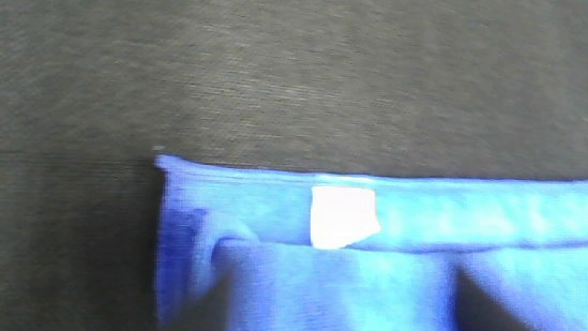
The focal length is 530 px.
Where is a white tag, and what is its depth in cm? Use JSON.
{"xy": [343, 215], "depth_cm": 20.3}
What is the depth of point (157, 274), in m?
0.163
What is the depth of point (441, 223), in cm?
22.4
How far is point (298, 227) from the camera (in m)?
0.192
